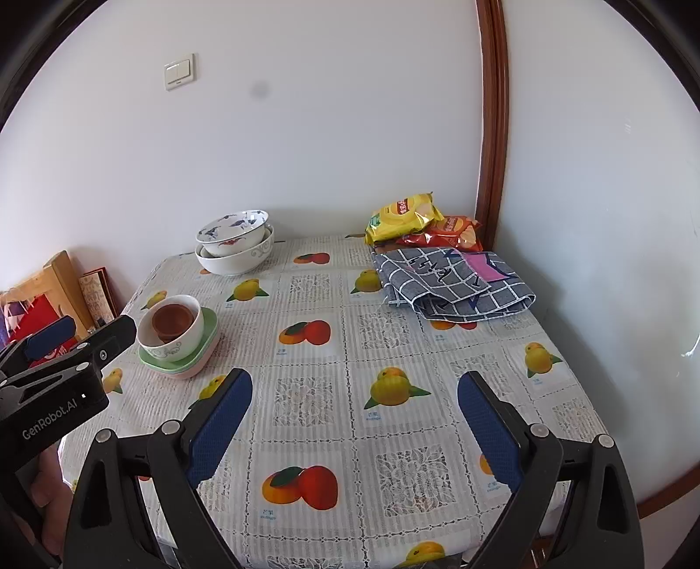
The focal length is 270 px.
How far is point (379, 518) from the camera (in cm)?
20.7
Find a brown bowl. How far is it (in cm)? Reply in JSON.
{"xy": [171, 321], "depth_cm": 36.4}
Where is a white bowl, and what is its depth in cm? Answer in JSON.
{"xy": [244, 261], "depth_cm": 52.9}
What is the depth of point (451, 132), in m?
0.592
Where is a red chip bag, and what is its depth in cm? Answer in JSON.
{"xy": [455, 232], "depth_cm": 56.5}
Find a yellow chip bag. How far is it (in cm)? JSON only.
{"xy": [407, 216], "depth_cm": 57.6}
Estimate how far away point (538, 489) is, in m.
0.044
